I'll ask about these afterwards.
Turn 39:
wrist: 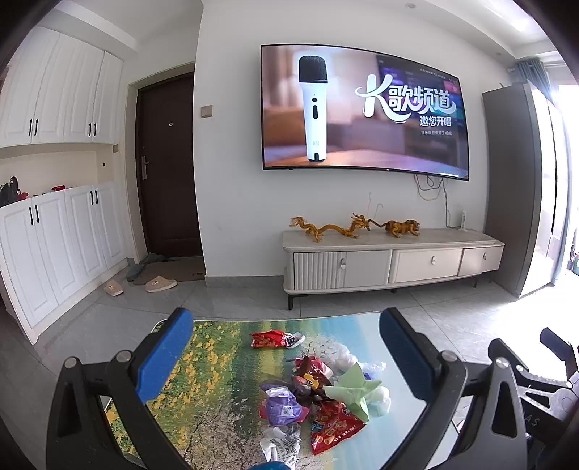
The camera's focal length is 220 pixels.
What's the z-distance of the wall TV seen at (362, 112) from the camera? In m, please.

~1.15 metres

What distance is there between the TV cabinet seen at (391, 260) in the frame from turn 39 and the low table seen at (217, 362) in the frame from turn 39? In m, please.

~1.14 metres

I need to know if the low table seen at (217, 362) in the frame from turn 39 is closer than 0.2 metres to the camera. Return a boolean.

false

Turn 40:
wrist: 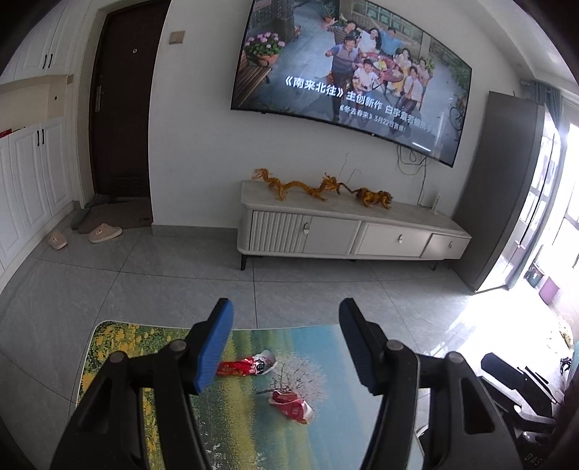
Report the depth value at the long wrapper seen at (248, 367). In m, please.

~0.31 metres

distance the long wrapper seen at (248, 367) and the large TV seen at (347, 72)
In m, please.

~1.27 metres

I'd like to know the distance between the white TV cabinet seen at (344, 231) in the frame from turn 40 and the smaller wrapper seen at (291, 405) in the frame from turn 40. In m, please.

~1.01 metres

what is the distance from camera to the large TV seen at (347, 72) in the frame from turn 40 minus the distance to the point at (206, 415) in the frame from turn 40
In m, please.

~0.62 metres

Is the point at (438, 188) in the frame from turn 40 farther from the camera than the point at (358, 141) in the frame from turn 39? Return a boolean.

true

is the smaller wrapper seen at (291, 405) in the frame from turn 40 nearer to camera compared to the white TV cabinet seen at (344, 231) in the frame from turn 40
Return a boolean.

true

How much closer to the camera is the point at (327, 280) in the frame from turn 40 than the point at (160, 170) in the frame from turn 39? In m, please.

0.66 metres

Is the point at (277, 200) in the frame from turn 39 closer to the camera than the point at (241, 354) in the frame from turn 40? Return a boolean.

false

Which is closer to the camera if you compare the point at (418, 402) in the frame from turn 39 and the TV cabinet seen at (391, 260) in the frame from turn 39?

the point at (418, 402) in the frame from turn 39

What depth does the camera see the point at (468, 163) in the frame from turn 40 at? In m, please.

~1.36 metres

